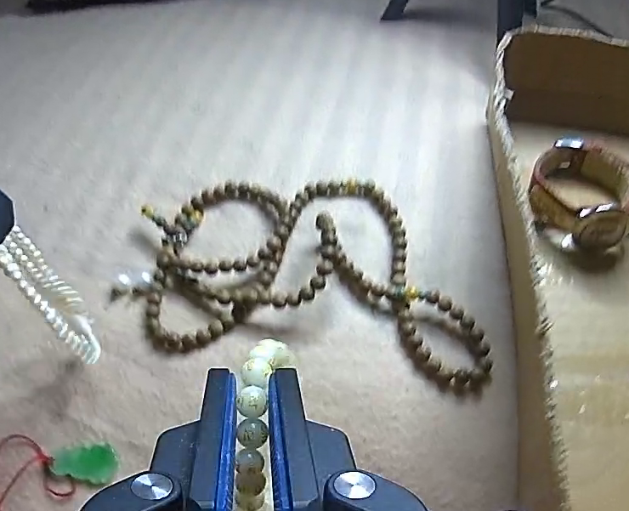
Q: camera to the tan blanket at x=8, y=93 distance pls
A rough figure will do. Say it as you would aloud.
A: thirty-four centimetres
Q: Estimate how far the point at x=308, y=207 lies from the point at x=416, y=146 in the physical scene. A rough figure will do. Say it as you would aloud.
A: eight centimetres
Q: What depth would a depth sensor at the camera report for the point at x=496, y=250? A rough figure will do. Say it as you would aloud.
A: twenty-five centimetres
